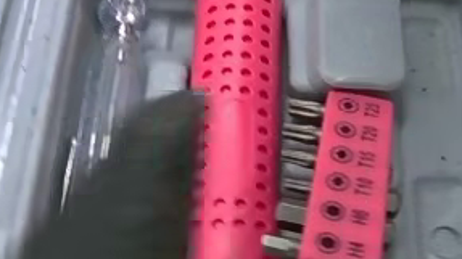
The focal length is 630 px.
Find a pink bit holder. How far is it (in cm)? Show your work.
Pixel: (340, 182)
Edge pixels: (312, 185), (390, 197)
Span in pixels = √((390 - 312)² + (197 - 185)²) = 79 px
Physical span ≈ 1.8 cm
Distance = focal length · physical span / span in pixels = 630 · 1.8 / 79 = 14.4 cm
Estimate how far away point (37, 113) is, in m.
0.137
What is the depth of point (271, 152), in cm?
14.5
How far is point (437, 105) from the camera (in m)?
0.166
